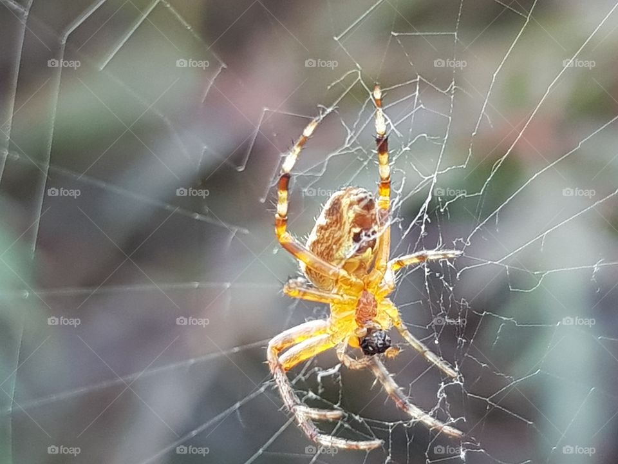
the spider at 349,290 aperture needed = 1.3 centimeters
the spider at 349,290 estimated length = 2.7 centimeters
